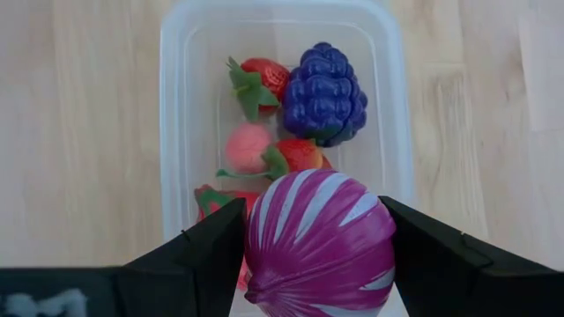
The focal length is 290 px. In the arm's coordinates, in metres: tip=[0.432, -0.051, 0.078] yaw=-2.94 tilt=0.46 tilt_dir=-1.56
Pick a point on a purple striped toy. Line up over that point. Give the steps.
Purple striped toy: at (319, 237)
Where the gripper would land: (310, 209)
Error right in the image ≈ -0.003 m
Error up in the image ≈ -0.005 m
Image right, in the arm's axes = (cos(yaw), sin(yaw)) = (cos(-2.94), sin(-2.94)) = (-0.980, -0.200)
Image up, in the arm's axes = (-sin(yaw), cos(yaw)) = (0.200, -0.980)
Move = error right × image right + error up × image up = -0.003 × (-0.980, -0.200) + (-0.005) × (0.200, -0.980) = (0.002, 0.005) m
Goal = tip + move = (0.432, -0.051) + (0.002, 0.005) = (0.434, -0.046) m
Length of the move = √(0.002² + 0.005²) = 0.005 m
Lined up before the move (within 0.02 m)? 0.005 < 0.02, so yes
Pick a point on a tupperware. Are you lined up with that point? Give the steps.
Tupperware: at (173, 105)
Where the gripper would land: (310, 209)
Error right in the image ≈ -0.075 m
Error up in the image ≈ 0.061 m
Image right, in the arm's axes = (cos(yaw), sin(yaw)) = (cos(-2.94), sin(-2.94)) = (-0.980, -0.200)
Image up, in the arm's axes = (-sin(yaw), cos(yaw)) = (0.200, -0.980)
Move = error right × image right + error up × image up = -0.075 × (-0.980, -0.200) + 0.061 × (0.200, -0.980) = (0.086, -0.045) m
Goal = tip + move = (0.432, -0.051) + (0.086, -0.045) = (0.518, -0.096) m
Length of the move = √(0.086² + (-0.045)²) = 0.097 m
Lined up (within 0.02 m)? 0.097 ≥ 0.02, so no
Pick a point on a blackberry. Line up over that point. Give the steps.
Blackberry: at (323, 93)
Where the gripper would land: (310, 209)
Error right in the image ≈ 0.014 m
Error up in the image ≈ 0.057 m
Image right, in the arm's axes = (cos(yaw), sin(yaw)) = (cos(-2.94), sin(-2.94)) = (-0.980, -0.200)
Image up, in the arm's axes = (-sin(yaw), cos(yaw)) = (0.200, -0.980)
Move = error right × image right + error up × image up = 0.014 × (-0.980, -0.200) + 0.057 × (0.200, -0.980) = (-0.002, -0.059) m
Goal = tip + move = (0.432, -0.051) + (-0.002, -0.059) = (0.430, -0.110) m
Length of the move = √((-0.002)² + (-0.059)²) = 0.059 m
Lined up before the move (within 0.02 m)? 0.059 ≥ 0.02, so no
